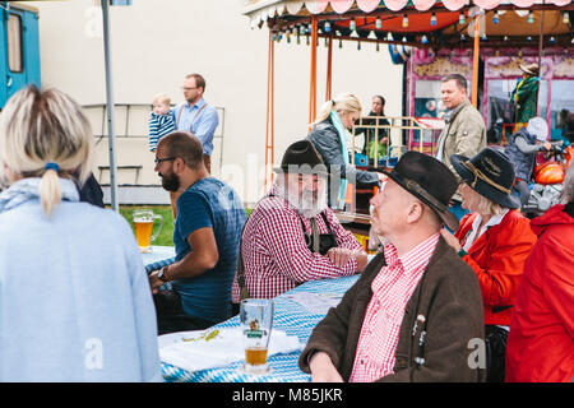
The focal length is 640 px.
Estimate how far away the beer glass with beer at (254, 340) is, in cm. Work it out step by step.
Opposite edges: (257, 298), (253, 372)
Physical size ≈ 21.3 cm
Size in pixels = √((257 − 253)² + (372 − 298)²) = 74 px
Distance from the camera = focal length × physical size ÷ size in pixels = 640 × 21.3 ÷ 74 = 184.2 cm
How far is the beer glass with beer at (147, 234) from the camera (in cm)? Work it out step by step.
Opposite edges: (147, 210), (147, 251)
Physical size ≈ 25.6 cm
Size in pixels = 251 − 210 = 41 px
Distance from the camera = focal length × physical size ÷ size in pixels = 640 × 25.6 ÷ 41 = 399.6 cm
